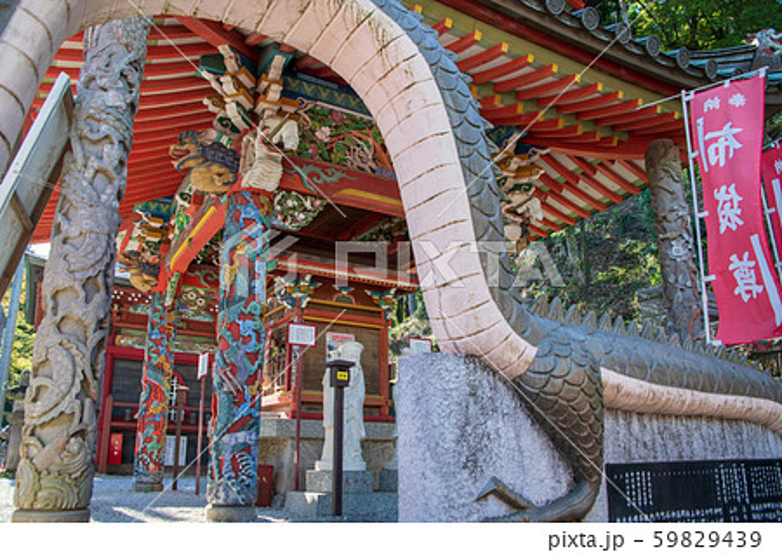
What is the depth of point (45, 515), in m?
2.360
